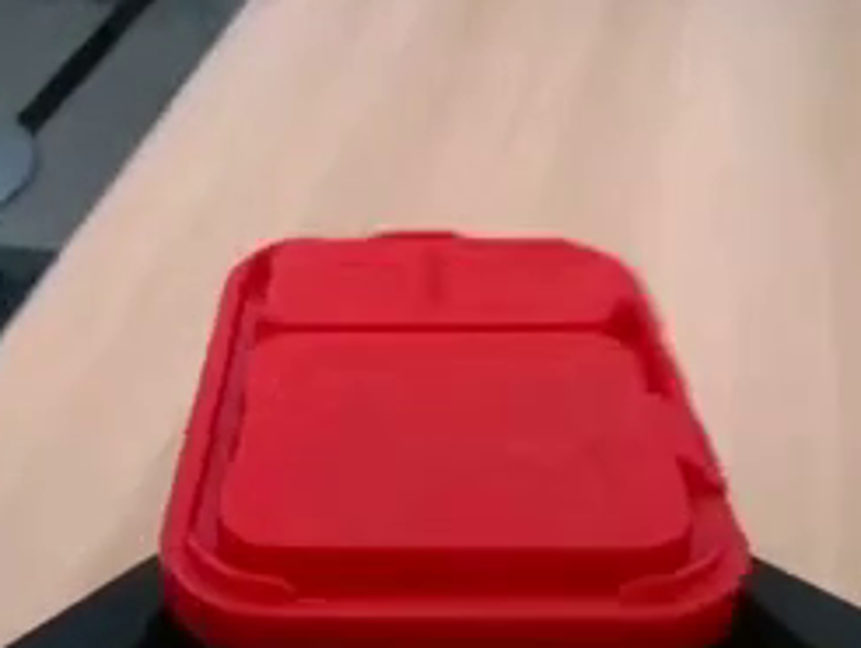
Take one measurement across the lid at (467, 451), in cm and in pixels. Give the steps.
Physical span ≈ 4.1 cm
Endpoints: (183, 451), (708, 451)
Span in the image = 708 - 183 = 525 px
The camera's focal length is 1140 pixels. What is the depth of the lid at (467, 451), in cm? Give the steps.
Depth = focal length · physical span / span in the image = 1140 · 4.1 / 525 = 8.9 cm
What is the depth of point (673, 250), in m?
0.265
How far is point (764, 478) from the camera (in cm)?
21.4
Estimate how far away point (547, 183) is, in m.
0.286
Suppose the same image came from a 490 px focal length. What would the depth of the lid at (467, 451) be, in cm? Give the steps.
Depth = focal length · physical span / span in the image = 490 · 4.1 / 525 = 3.8 cm
